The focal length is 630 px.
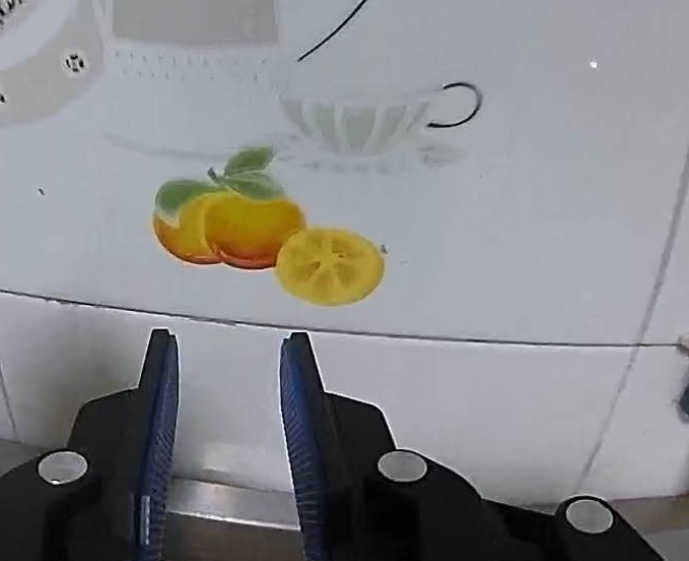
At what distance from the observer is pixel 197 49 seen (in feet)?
0.74

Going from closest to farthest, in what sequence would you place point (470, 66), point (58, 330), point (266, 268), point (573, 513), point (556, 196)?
1. point (573, 513)
2. point (470, 66)
3. point (556, 196)
4. point (266, 268)
5. point (58, 330)

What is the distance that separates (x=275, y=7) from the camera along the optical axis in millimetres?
217

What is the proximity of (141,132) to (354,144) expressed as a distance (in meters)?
0.09

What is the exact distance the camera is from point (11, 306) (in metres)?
0.29

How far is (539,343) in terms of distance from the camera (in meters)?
0.29

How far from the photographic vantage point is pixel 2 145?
0.25m

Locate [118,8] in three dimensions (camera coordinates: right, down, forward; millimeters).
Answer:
(-87, -106, 217)

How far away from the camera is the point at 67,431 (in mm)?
331

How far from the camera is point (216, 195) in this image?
0.837ft

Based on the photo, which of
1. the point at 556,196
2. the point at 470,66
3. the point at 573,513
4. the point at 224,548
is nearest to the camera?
the point at 573,513

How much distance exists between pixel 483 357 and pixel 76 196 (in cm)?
20.1

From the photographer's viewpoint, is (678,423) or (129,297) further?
(678,423)

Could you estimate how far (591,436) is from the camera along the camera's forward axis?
12.42 inches

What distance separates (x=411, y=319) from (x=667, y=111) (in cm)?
14.5

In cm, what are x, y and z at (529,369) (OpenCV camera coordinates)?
(9.0, 4.4, 29.4)

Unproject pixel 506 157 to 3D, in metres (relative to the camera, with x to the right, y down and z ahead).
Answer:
(0.067, -0.047, 0.243)

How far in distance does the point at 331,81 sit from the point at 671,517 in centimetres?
32.2

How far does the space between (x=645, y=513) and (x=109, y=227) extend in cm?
34.3

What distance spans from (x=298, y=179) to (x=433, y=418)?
14.1 cm

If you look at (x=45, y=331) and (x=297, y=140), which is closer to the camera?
(x=297, y=140)

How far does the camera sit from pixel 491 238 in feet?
0.86
